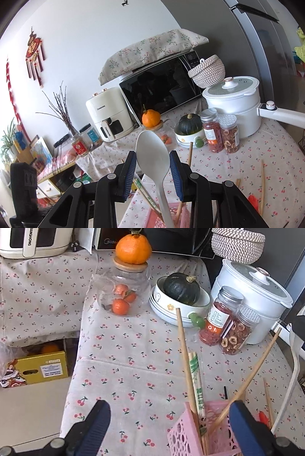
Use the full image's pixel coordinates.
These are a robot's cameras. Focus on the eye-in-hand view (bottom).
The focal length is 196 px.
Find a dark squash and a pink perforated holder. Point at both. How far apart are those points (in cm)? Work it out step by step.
Dark squash: at (183, 293), depth ≈ 45.7 cm
Pink perforated holder: at (196, 443), depth ≈ 19.5 cm
Gap across the image ≈ 24.2 cm
Depth gap = 45.7 - 19.5 = 26.2 cm
Distance = sqrt(gap across the image^2 + depth gap^2) = sqrt(24.2^2 + 26.2^2) = 35.7 cm
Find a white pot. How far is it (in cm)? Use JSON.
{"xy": [254, 296], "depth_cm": 42.4}
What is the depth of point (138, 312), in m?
0.490
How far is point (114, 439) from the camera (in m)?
0.261
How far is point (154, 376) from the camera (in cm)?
36.8
